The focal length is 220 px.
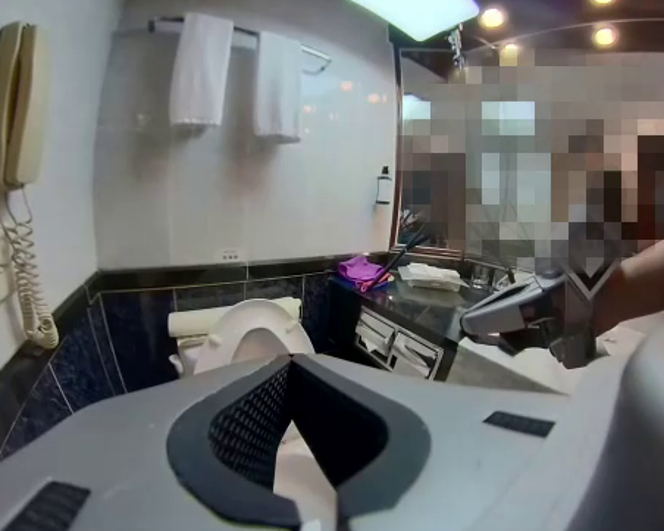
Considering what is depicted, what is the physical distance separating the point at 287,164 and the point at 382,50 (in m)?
0.825

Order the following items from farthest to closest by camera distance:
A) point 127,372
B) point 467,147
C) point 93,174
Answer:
point 467,147 → point 127,372 → point 93,174

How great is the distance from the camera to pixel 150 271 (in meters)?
0.515

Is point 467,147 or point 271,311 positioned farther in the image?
point 467,147

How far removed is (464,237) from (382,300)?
0.617 meters

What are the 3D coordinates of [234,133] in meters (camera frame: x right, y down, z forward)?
(-0.285, -0.402, 0.555)

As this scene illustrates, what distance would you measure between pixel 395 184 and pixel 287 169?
0.595m

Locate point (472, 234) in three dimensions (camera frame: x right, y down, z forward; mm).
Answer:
(688, -136, 1023)

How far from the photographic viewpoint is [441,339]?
571 mm

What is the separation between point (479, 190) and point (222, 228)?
1.149 m

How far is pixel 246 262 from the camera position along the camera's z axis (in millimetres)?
692

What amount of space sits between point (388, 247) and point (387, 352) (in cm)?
54.6

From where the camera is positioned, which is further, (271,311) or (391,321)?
(391,321)

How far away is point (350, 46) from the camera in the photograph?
0.705 meters

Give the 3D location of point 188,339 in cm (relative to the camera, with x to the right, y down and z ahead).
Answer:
(-40.5, 22.6, 55.0)

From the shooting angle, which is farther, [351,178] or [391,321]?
[351,178]

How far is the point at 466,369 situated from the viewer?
1.715ft

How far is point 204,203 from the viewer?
56.5cm

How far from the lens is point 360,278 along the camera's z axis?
0.854 m

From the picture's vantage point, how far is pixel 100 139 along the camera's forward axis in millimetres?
332

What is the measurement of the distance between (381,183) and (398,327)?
1.919ft

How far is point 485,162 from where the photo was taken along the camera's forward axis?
940mm

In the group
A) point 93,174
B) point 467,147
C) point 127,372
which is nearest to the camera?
point 93,174
